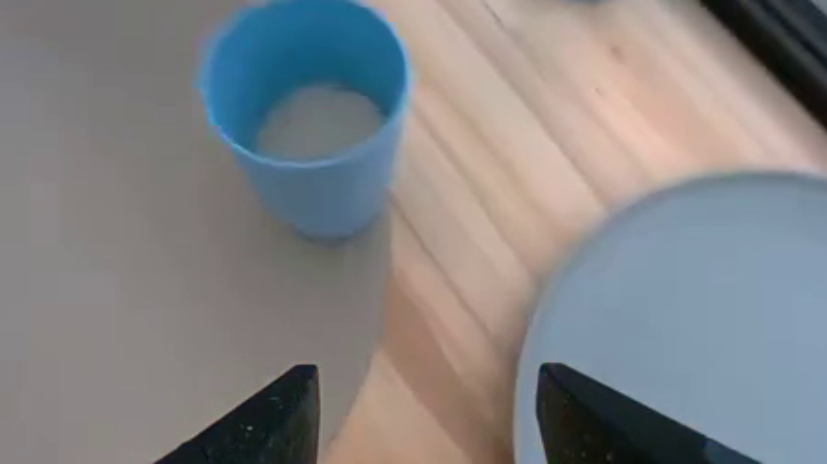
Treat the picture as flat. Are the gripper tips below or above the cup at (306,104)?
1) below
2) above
1
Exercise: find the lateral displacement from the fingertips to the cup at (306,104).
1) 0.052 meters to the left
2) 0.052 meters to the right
1
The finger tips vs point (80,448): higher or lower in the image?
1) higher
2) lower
1
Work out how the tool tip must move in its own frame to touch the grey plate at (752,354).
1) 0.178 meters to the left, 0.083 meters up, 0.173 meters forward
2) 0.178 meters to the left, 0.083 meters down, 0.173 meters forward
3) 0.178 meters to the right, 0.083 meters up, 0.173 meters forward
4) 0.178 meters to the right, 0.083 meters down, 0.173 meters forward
4
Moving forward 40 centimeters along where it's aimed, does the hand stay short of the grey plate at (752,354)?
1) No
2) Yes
1
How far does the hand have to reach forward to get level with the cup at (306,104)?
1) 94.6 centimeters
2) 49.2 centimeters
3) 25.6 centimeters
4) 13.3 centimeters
3
